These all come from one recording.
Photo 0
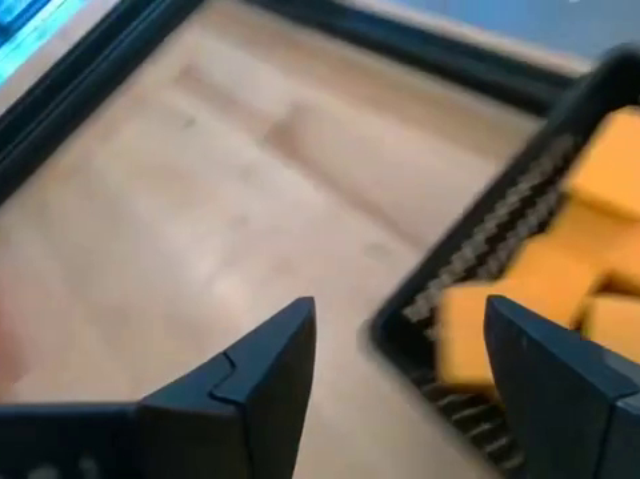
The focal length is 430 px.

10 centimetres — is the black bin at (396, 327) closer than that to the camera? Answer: No.
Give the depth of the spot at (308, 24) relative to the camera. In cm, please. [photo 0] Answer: The camera is 33.1 centimetres from the spot at (308, 24).
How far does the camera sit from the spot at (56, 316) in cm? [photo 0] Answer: That's 31.1 centimetres.
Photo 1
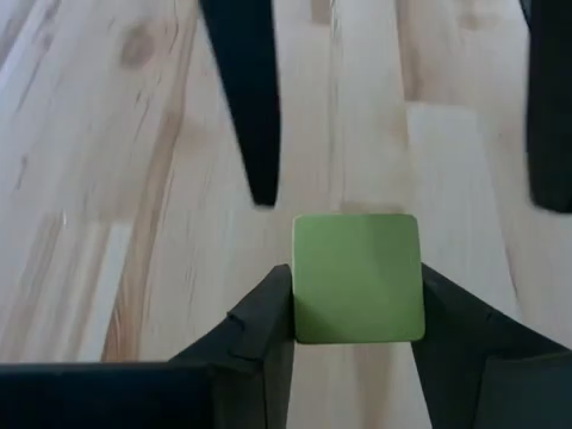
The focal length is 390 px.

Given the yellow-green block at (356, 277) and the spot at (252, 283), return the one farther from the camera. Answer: The more distant is the spot at (252, 283).
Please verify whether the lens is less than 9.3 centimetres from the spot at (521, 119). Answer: No.
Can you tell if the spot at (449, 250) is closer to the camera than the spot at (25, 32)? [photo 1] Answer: Yes.
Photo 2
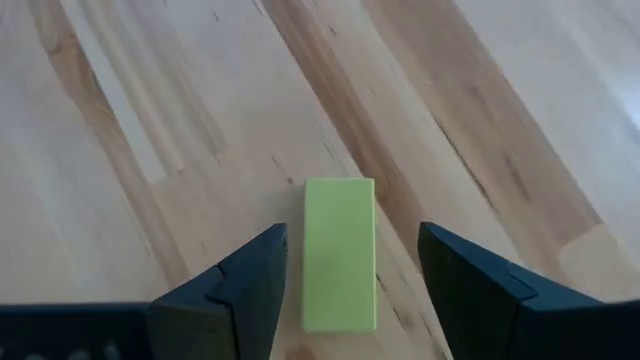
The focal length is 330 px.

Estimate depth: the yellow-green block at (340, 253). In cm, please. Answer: It's 13.2 centimetres away.
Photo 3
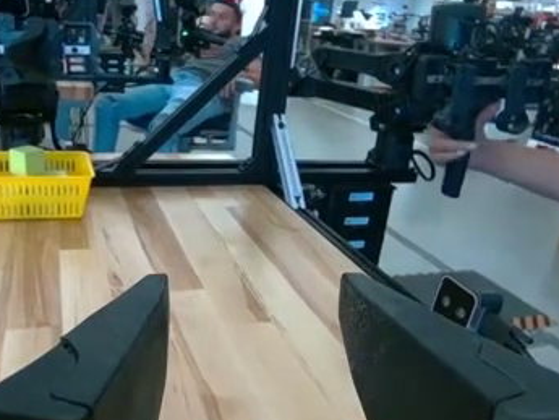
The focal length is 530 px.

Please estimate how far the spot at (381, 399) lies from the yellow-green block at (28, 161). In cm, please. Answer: Best guess: 60.3 centimetres.
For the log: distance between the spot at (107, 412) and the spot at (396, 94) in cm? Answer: Straight line: 82.1 centimetres.
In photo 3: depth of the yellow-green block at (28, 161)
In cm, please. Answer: The yellow-green block at (28, 161) sits about 59.5 centimetres away.
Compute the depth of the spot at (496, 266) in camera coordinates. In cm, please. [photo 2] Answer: It's 7.2 centimetres away.
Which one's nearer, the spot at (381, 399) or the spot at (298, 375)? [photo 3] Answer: The spot at (381, 399), it seems.
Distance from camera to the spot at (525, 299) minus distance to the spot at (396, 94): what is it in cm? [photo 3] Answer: Roughly 188.5 centimetres.
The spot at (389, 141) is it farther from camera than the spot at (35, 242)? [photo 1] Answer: Yes.
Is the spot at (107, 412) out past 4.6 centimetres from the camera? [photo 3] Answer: Yes.
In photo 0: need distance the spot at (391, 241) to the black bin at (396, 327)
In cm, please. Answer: It's about 8.0 centimetres.
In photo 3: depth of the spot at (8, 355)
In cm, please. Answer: Somewhere near 36.5 centimetres.
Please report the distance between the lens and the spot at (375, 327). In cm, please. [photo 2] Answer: 12.7 centimetres from the camera.
